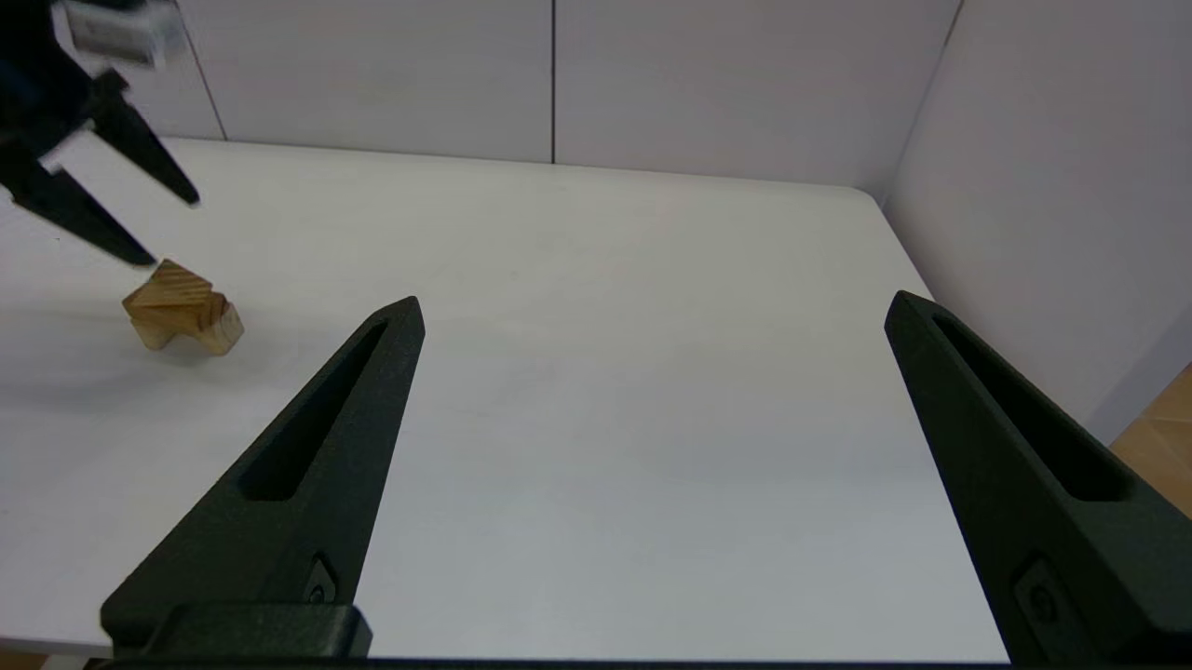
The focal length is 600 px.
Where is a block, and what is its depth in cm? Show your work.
Position in the image: (182, 312)
Edges: (146, 282), (220, 356)
Size in pixels = √((220 − 146)² + (356 − 282)²) = 105 px
Physical size ≈ 7.2 cm
Depth = focal length × physical size ÷ size in pixels = 600 × 7.2 ÷ 105 = 41.1 cm
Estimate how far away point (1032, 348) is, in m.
0.452
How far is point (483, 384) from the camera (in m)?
0.429
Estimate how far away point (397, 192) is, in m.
0.648
